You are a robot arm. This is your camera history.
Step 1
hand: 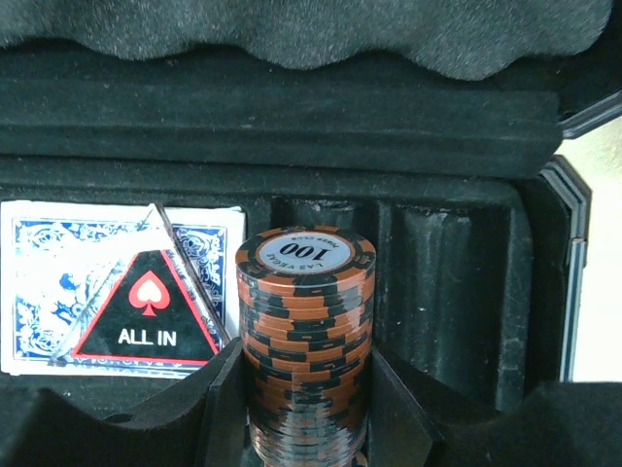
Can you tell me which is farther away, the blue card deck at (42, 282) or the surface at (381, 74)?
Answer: That's the blue card deck at (42, 282).
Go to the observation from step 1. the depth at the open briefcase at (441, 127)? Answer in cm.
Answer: That's 12 cm.
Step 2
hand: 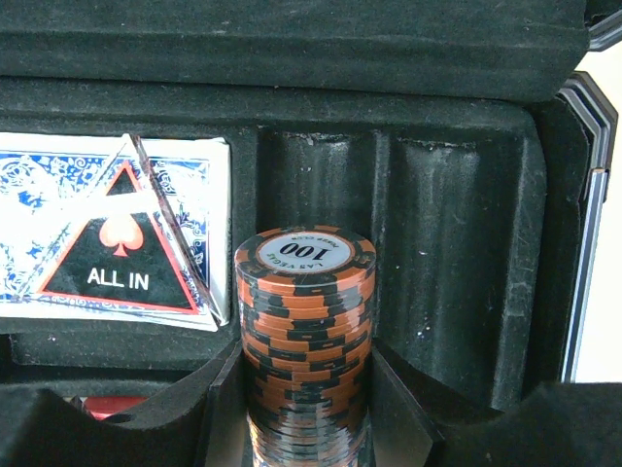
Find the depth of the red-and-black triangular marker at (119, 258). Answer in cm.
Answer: The depth is 14 cm.
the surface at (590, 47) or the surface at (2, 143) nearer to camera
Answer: Pretty sure it's the surface at (590, 47).
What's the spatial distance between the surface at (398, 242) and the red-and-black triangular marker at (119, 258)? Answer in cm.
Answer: Best guess: 10 cm.
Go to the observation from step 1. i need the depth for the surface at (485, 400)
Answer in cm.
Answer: I'd estimate 16 cm.
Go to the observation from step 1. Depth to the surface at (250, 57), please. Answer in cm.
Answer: Roughly 13 cm from the viewpoint.
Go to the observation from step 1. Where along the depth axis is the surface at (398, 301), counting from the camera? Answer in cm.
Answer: It's roughly 17 cm from the lens.
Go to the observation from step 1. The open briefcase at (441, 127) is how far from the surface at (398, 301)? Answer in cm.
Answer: ~8 cm
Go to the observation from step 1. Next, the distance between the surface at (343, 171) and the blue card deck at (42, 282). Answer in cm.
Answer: Just about 12 cm.
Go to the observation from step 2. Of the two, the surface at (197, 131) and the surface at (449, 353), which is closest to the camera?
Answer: The surface at (197, 131) is closest.
